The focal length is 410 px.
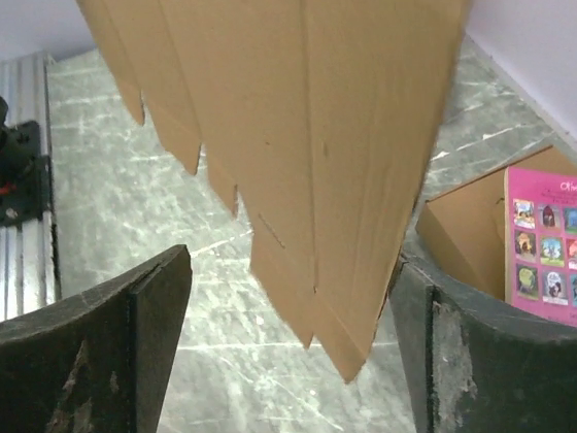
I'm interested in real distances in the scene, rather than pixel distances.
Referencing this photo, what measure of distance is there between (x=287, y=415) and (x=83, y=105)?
1.966ft

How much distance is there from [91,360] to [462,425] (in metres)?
0.082

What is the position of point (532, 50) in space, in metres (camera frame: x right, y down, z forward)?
(0.362, -0.247, 0.575)

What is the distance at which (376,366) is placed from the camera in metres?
0.435

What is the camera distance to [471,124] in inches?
22.90

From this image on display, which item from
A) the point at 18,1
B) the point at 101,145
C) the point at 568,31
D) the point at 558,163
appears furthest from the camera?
the point at 18,1

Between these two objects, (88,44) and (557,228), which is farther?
(88,44)

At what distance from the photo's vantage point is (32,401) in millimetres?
68

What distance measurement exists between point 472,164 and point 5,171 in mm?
663

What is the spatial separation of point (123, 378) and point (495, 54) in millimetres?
734

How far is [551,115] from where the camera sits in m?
0.573

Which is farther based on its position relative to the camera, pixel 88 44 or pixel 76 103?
pixel 88 44

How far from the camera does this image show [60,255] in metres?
0.555

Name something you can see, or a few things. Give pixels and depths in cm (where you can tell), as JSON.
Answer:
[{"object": "pink card", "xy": [564, 251], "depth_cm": 36.9}, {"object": "brown box", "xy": [471, 219], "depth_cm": 44.0}, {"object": "paper box", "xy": [297, 115]}]

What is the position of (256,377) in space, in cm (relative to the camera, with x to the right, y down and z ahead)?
(-3.5, 17.5, 44.4)

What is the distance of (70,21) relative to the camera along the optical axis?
760 millimetres

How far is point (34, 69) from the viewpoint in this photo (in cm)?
76.7

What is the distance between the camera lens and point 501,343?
2.86 inches
